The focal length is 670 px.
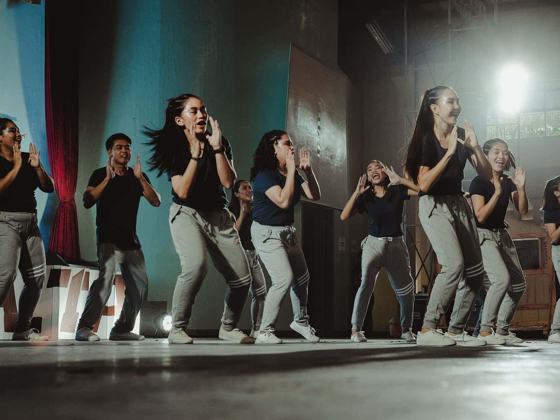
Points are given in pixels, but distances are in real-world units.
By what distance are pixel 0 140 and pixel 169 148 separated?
1716 mm

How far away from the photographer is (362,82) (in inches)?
570

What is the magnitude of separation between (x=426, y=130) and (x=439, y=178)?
44cm

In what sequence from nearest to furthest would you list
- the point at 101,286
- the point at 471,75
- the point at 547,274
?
the point at 101,286 → the point at 547,274 → the point at 471,75

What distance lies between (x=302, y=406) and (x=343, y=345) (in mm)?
3164

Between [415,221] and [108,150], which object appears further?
[415,221]

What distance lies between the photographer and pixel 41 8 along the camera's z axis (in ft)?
28.6

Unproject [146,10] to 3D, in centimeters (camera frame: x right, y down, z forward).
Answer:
(-181, -272, 910)

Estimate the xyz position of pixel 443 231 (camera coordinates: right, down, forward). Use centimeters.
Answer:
(105, 14, 427)

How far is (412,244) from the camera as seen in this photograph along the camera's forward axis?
13.4 m

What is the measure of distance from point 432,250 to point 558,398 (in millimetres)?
12323

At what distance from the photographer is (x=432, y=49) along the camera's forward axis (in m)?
15.1

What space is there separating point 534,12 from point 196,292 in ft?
45.2

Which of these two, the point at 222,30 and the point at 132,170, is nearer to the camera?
the point at 132,170

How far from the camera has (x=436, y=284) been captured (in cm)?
428

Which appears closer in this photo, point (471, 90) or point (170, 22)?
point (170, 22)

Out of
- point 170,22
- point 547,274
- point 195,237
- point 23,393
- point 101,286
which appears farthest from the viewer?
point 547,274

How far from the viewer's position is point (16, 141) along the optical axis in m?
5.33

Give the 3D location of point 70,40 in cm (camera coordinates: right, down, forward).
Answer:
(-288, -234, 923)

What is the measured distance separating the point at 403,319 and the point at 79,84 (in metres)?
5.77

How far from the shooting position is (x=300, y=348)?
3715 mm

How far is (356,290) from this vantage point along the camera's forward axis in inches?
475

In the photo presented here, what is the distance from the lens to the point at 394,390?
1.41m
